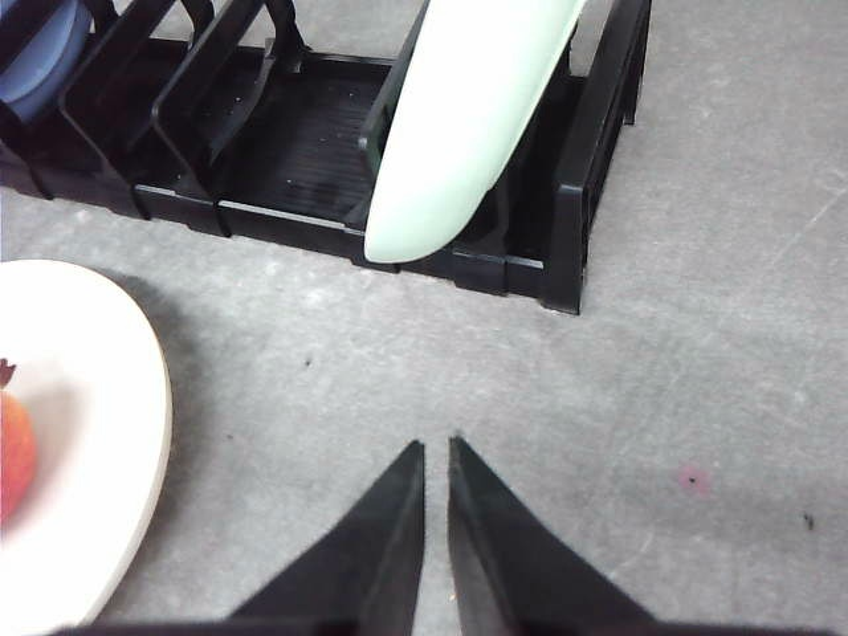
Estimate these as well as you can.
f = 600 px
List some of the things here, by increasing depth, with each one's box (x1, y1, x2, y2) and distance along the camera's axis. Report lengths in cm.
- white plate: [364, 0, 587, 262], 12.7 cm
- white plate: [0, 261, 171, 636], 27.7 cm
- black dish rack: [0, 0, 651, 313], 29.0 cm
- blue plate: [0, 0, 91, 122], 32.0 cm

